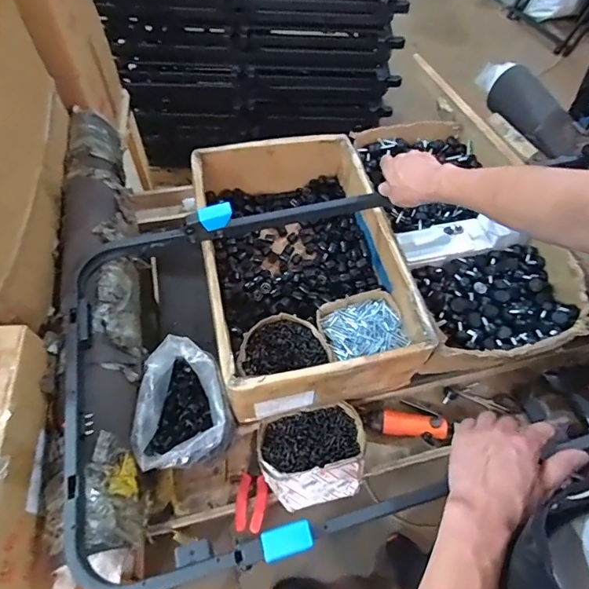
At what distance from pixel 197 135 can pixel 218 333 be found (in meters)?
1.307

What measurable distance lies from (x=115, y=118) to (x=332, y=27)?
0.761m

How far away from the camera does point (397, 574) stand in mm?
1251

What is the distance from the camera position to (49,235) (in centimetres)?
78.8

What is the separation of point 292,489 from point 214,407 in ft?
0.592

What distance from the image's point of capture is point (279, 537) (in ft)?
1.686

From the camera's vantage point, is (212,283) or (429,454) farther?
(429,454)

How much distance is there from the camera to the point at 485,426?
0.531 m

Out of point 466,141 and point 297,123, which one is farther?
point 297,123

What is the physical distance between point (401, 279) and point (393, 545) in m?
0.883

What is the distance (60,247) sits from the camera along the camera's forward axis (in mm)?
797

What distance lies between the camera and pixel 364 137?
1.034m

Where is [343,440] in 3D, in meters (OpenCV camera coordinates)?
(0.085, 0.248, 0.790)

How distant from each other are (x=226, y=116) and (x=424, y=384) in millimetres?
1266

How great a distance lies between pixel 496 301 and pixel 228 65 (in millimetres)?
1178

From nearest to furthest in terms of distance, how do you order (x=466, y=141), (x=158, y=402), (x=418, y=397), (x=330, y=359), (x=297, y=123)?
(x=158, y=402) → (x=330, y=359) → (x=418, y=397) → (x=466, y=141) → (x=297, y=123)

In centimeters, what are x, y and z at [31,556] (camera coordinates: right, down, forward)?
(-32.9, 32.6, 60.2)

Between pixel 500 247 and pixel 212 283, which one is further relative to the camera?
pixel 500 247

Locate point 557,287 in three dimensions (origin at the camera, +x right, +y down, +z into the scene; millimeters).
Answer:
(525, -15, 885)

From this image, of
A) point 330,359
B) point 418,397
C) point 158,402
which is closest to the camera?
point 158,402

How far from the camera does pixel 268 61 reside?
4.835 ft

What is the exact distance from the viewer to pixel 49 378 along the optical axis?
661 mm

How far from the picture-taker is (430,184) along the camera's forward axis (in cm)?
64.1
